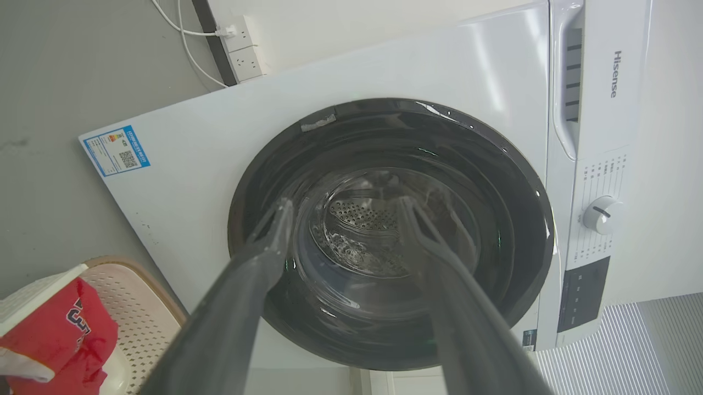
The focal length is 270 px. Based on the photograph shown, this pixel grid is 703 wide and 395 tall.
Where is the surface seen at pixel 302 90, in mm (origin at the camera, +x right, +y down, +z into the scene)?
(-69, -141, 383)

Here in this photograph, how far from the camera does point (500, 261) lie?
428 millimetres

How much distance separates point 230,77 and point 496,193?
965mm

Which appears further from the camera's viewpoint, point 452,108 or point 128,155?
point 128,155

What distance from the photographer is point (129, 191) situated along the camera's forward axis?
50.0 centimetres

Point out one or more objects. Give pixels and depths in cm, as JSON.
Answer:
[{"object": "washing machine", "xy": [439, 72], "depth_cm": 35.1}]

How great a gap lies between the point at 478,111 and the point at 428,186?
5.01 inches

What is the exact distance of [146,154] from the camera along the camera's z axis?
0.46 metres

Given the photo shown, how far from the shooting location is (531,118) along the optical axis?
1.197 feet

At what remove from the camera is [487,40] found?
0.33 m

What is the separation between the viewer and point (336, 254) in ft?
1.72

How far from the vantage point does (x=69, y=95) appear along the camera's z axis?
1.543 feet

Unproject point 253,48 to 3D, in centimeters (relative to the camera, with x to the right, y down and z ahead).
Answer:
(-33.3, -47.8, 90.5)

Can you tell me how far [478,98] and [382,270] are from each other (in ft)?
1.13

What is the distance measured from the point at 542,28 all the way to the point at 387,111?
0.21m

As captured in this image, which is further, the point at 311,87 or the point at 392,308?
the point at 392,308

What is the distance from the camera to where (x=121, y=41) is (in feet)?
1.96
